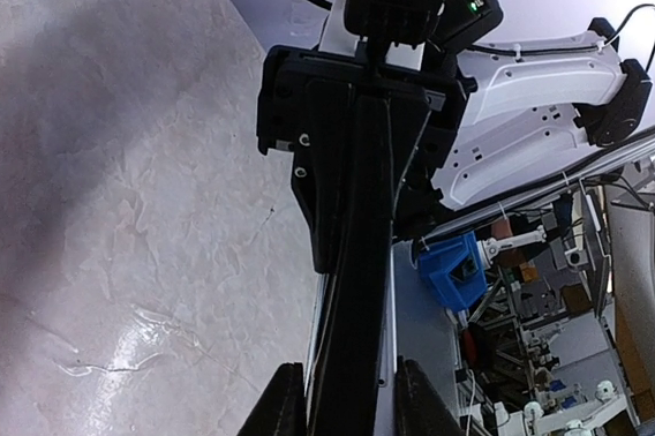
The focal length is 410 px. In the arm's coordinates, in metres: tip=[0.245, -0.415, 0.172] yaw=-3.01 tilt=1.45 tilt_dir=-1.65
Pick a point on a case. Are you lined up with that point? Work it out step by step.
Case: pixel (358, 246)
Spot straight below the gripper: (64, 410)
Gap right in the picture ≈ -0.017 m (measured parallel to the ground, though from here the point appears right of the landing spot)
Gap up in the picture ≈ 0.026 m
Picture right, in the arm's axes = (cos(yaw), sin(yaw)) = (cos(-3.01), sin(-3.01)) = (-0.991, -0.131)
Picture up, in the arm's axes = (-sin(yaw), cos(yaw)) = (0.131, -0.991)
Move = gap right × picture right + gap up × picture up = -0.017 × (-0.991, -0.131) + 0.026 × (0.131, -0.991) = (0.020, -0.024) m
Goal = tip + move = (0.245, -0.415) + (0.020, -0.024) = (0.265, -0.439) m
Length of the move = √(0.020² + (-0.024)²) = 0.031 m
Lined up (within 0.02 m)? 0.031 ≥ 0.02, so no
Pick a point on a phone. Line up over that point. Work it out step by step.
Phone: pixel (325, 361)
Spot straight below the gripper: (64, 410)
Gap right in the picture ≈ -0.021 m (measured parallel to the ground, though from here the point appears right of the landing spot)
Gap up in the picture ≈ -0.004 m
Picture right, in the arm's axes = (cos(yaw), sin(yaw)) = (cos(-3.01), sin(-3.01)) = (-0.991, -0.131)
Picture up, in the arm's axes = (-sin(yaw), cos(yaw)) = (0.131, -0.991)
Move = gap right × picture right + gap up × picture up = -0.021 × (-0.991, -0.131) + (-0.004) × (0.131, -0.991) = (0.020, 0.007) m
Goal = tip + move = (0.245, -0.415) + (0.020, 0.007) = (0.265, -0.408) m
Length of the move = √(0.020² + 0.007²) = 0.021 m
Already lined up (within 0.02 m)? 0.021 ≥ 0.02, so no
